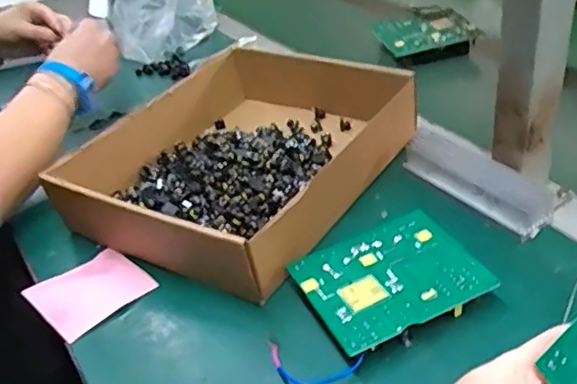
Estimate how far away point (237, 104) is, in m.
0.587
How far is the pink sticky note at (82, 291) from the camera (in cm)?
52.8
